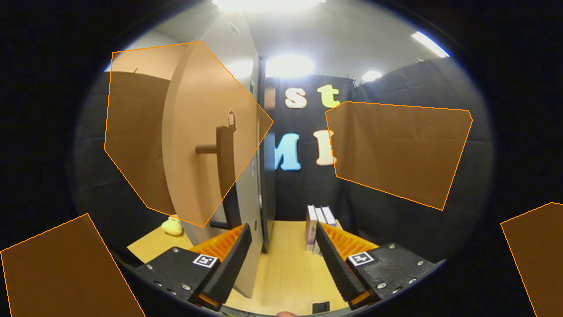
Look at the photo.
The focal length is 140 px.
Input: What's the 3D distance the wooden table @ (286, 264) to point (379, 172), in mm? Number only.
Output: 843
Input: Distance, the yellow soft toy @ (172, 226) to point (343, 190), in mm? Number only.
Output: 1264
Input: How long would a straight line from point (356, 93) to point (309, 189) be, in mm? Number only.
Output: 1047
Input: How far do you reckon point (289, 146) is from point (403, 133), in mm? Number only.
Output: 837
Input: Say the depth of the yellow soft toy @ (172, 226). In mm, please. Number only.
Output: 543
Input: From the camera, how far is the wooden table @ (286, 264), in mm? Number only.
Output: 477
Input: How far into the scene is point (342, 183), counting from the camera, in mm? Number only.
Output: 1116
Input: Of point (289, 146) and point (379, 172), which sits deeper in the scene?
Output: point (289, 146)
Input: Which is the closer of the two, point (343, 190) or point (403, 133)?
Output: point (403, 133)
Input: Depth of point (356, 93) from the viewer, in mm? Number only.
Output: 1016
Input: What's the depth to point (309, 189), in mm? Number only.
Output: 1125
